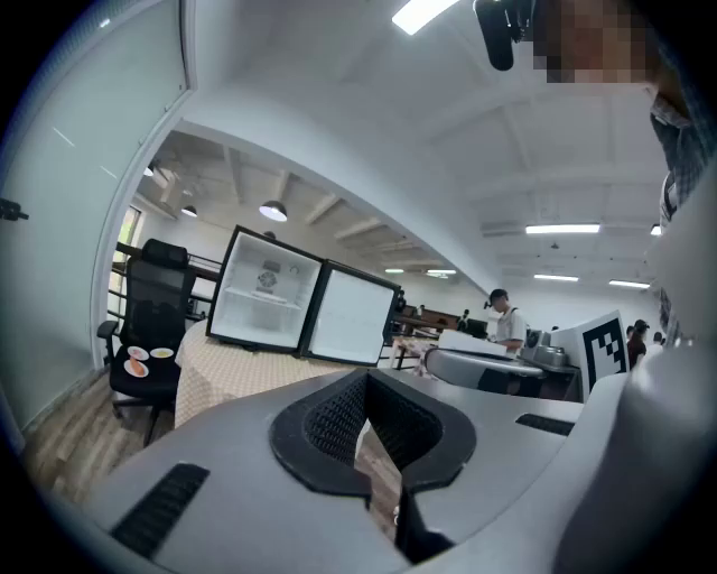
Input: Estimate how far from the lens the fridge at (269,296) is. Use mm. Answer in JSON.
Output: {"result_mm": 745}
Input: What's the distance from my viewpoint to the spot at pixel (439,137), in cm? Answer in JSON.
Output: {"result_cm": 194.0}
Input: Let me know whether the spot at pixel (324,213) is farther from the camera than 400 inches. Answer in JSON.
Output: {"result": false}
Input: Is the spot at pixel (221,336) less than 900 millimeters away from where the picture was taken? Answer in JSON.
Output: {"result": true}
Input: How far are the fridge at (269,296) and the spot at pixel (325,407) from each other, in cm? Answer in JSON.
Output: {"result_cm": 79.8}
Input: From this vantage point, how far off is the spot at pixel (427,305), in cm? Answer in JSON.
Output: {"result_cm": 546.8}
